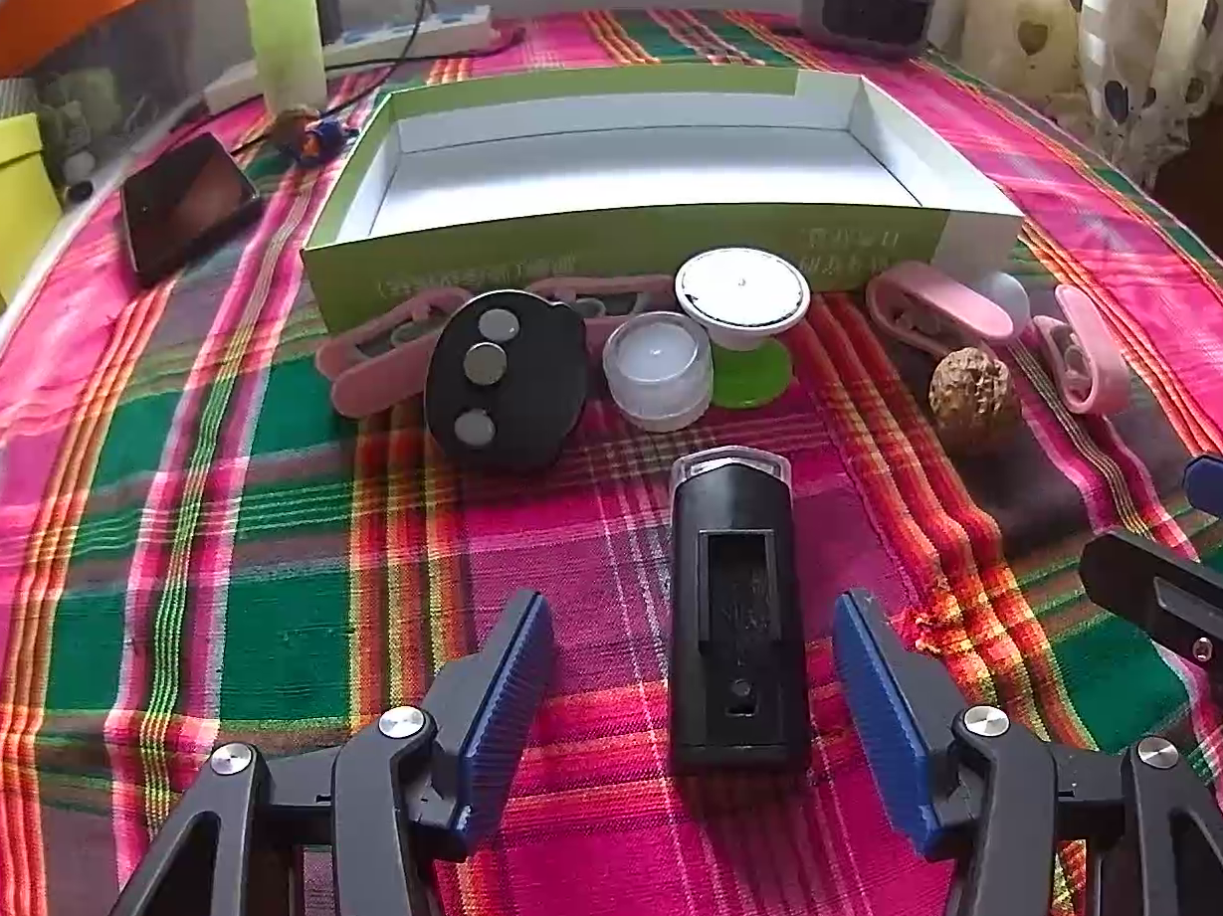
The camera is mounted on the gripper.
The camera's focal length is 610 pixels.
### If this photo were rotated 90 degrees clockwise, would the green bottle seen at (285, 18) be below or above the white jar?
above

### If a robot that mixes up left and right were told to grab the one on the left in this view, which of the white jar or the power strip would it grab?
the white jar

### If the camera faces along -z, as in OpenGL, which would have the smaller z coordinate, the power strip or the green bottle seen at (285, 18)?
the power strip

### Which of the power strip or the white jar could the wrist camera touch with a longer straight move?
the power strip

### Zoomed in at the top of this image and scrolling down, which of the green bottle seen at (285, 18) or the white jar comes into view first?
the green bottle

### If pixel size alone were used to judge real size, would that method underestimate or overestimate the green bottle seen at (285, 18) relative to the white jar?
underestimate

